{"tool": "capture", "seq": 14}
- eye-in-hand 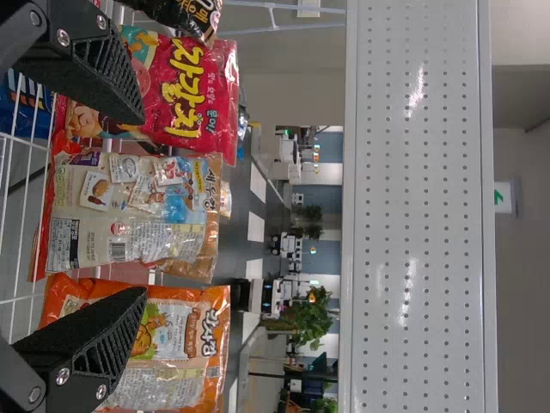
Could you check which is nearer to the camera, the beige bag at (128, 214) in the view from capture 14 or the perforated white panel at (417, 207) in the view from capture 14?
The beige bag.
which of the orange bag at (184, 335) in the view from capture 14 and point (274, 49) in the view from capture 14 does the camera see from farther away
Point (274, 49) in the view from capture 14 is the farther one.
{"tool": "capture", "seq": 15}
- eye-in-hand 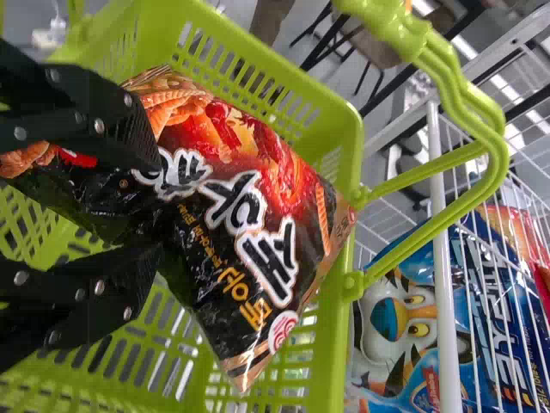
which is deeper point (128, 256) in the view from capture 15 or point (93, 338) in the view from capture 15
Point (128, 256) in the view from capture 15 is further.
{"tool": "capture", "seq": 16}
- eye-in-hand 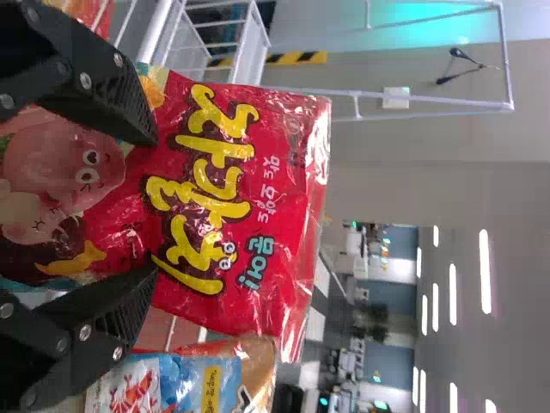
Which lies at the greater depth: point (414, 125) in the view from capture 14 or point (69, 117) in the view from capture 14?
My answer is point (414, 125) in the view from capture 14.
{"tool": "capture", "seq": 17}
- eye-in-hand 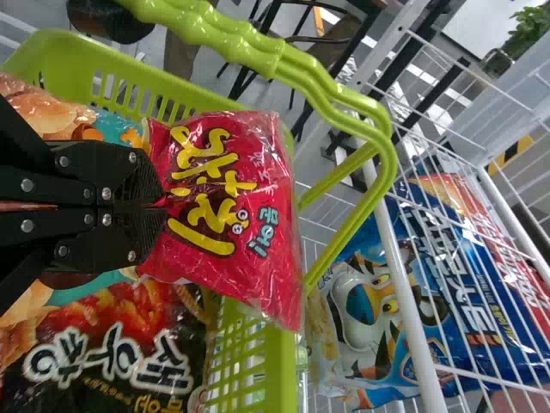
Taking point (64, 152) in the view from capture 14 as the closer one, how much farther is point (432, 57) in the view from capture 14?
Depth difference is 2.9 in.
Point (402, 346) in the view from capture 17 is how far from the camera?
That's 15.1 in.
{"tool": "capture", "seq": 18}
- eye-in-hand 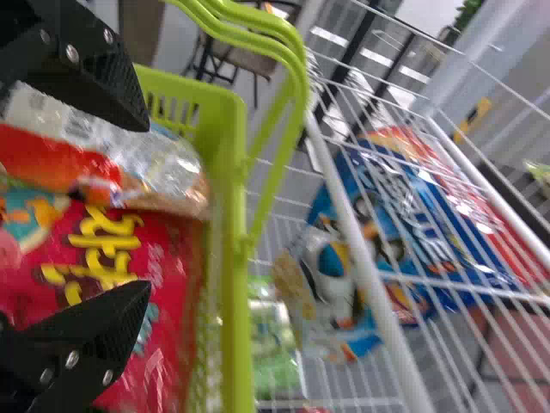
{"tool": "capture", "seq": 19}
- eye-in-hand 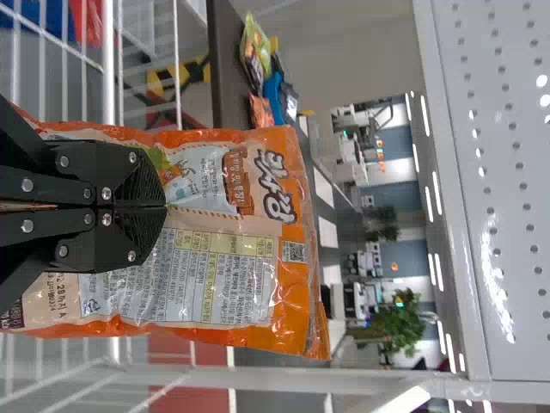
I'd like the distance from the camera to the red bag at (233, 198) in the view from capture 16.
The red bag at (233, 198) in the view from capture 16 sits about 7.1 in away.
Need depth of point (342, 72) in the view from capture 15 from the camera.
Its depth is about 93.3 in.
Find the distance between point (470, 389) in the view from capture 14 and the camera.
It's roughly 16.0 in from the lens.
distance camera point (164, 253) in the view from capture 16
Roughly 6.7 in.
